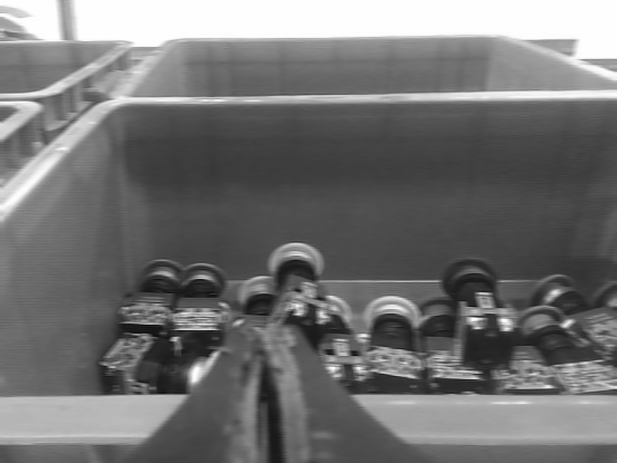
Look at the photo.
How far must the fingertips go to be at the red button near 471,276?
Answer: ~0.298 meters
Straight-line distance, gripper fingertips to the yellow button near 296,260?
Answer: ~0.285 meters
